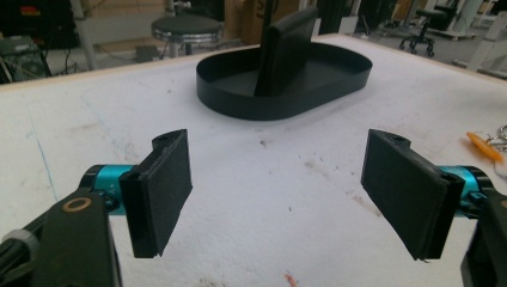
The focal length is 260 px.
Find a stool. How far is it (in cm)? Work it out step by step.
Position in the image: (187, 30)
Endpoints: (157, 38), (219, 32)
Size in pixels = sqrt((219 - 157)^2 + (38 - 32)^2) = 62 px
Actual size ≈ 26.0 cm
Distance = focal length * actual size / size in pixels = 260 * 26.0 / 62 = 109.0 cm
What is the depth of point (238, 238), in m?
0.170
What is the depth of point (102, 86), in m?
0.331
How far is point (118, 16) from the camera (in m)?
1.576
